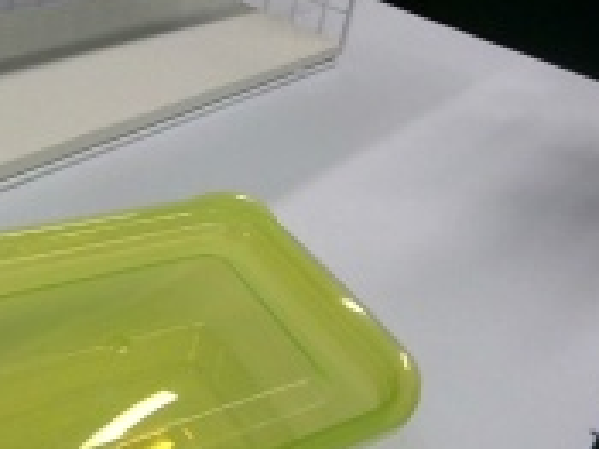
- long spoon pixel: long spoon not found
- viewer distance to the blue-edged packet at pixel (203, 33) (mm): no blue-edged packet visible
